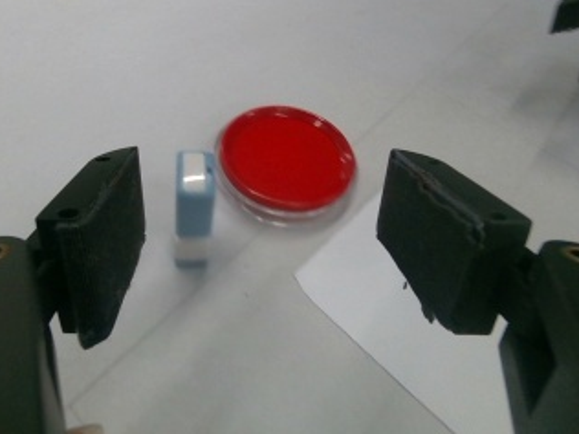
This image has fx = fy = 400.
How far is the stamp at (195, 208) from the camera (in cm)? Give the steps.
Real size ≈ 1.4 cm
Edges: (177, 208), (213, 209)
Size in pixels = √((213 − 177)² + (209 − 208)²) = 36 px
Depth = focal length × real size / size in pixels = 400 × 1.4 / 36 = 15.6 cm
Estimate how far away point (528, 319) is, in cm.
6.9
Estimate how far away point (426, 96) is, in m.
0.288
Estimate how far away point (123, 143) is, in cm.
22.9
